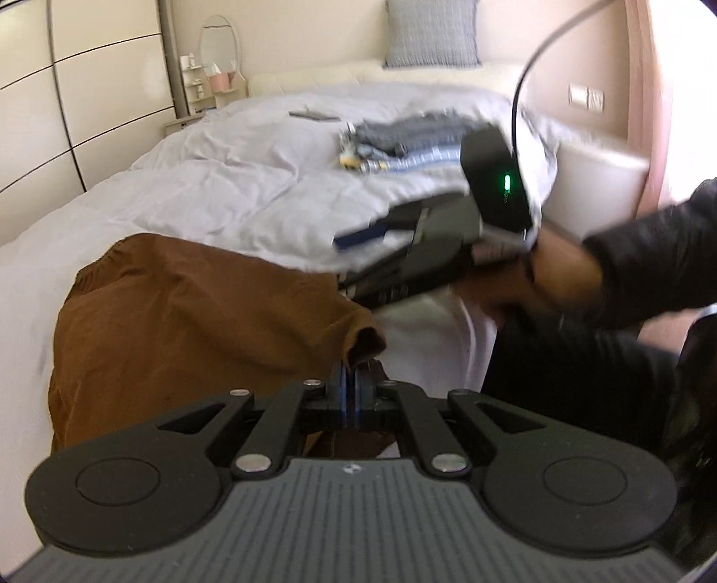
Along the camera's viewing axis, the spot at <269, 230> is 42 cm out.
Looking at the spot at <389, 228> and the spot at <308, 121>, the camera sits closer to the spot at <389, 228>.
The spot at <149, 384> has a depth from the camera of 21 cm.
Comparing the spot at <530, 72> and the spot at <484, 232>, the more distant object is the spot at <530, 72>.
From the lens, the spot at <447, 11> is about 96 cm away.
